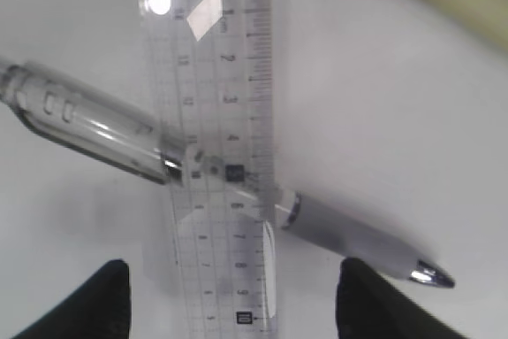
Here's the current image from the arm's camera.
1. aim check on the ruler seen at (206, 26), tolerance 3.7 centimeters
no
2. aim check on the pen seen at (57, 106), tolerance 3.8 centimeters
no
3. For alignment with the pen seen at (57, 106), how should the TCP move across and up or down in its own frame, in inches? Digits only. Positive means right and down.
[-1.8, -2.0]
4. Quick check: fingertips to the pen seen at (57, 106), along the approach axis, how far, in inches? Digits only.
0.3
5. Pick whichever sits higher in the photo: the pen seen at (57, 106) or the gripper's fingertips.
the pen seen at (57, 106)
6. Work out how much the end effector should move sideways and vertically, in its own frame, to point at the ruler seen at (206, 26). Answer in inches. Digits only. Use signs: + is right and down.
[-0.3, -2.7]
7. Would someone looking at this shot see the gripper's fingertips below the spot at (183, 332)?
no
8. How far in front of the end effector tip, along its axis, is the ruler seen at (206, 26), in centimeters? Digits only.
1.1
